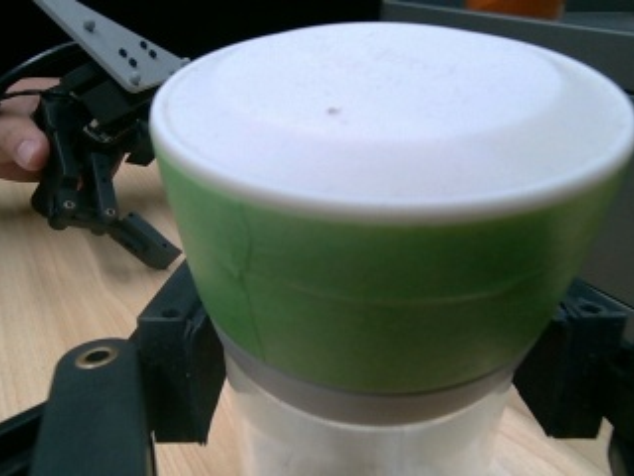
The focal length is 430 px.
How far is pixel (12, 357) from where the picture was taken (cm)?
22.6 centimetres.
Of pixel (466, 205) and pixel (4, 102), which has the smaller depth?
Pixel (466, 205).
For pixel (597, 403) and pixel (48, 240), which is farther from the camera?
Pixel (48, 240).
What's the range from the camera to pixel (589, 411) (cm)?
7.1 centimetres.
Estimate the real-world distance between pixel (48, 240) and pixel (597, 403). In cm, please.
34.7 centimetres.
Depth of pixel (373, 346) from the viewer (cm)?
5.2 centimetres.
